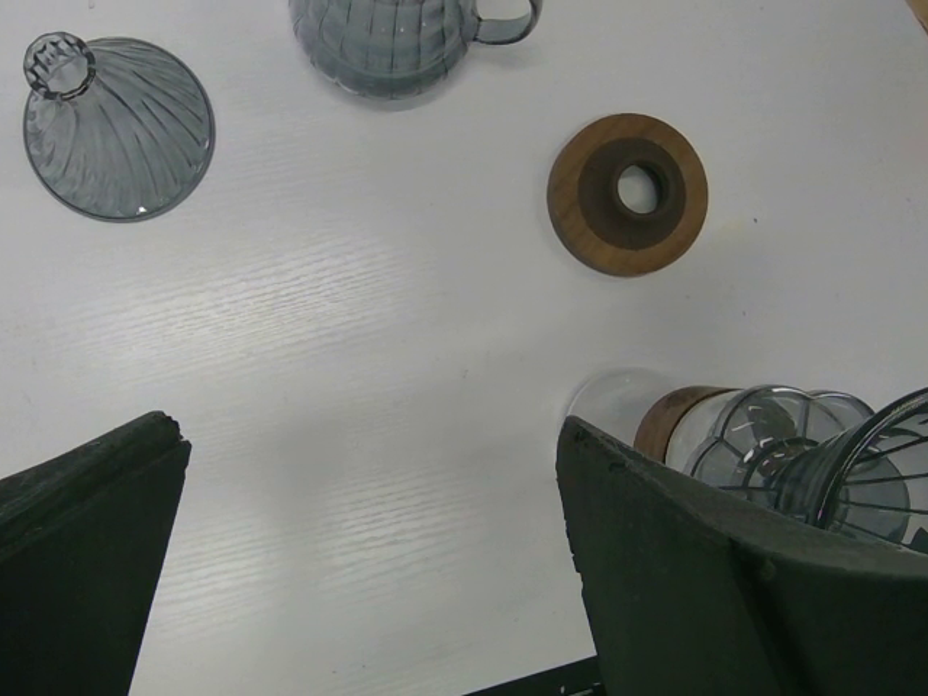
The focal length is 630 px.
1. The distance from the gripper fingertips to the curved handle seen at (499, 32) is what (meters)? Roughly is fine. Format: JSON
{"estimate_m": 0.31}
